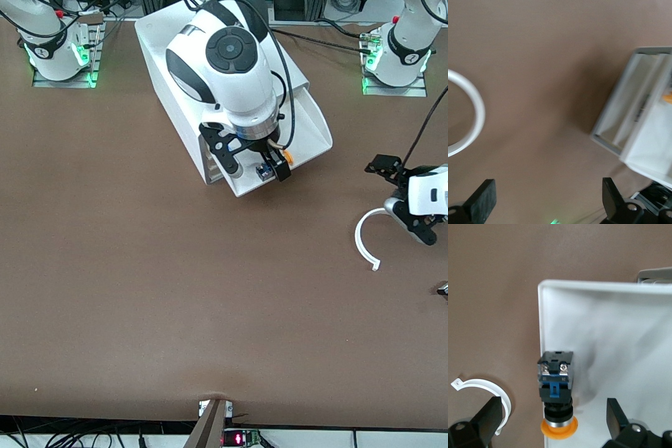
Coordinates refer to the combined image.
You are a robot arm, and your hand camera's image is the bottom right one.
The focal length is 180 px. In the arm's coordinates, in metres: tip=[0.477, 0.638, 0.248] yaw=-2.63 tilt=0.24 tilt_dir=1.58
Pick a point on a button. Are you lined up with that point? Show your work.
Button: pixel (555, 398)
Where the gripper would land: (556, 399)
Offset right in the image ≈ -0.002 m
Offset up in the image ≈ 0.001 m
Image right, in the arm's axes = (cos(yaw), sin(yaw)) = (cos(-2.63), sin(-2.63)) = (-0.872, -0.490)
Image up, in the arm's axes = (-sin(yaw), cos(yaw)) = (0.490, -0.872)
Move = offset right · image right + offset up · image up = -0.002 · (-0.872, -0.490) + 0.001 · (0.490, -0.872) = (0.002, 0.000) m
Target = tip + move = (0.477, 0.638) + (0.002, 0.000) = (0.479, 0.638) m
Length of the move = √(0.002² + 0.000²) = 0.002 m
Lined up (within 0.02 m)? 0.002 < 0.02, so yes
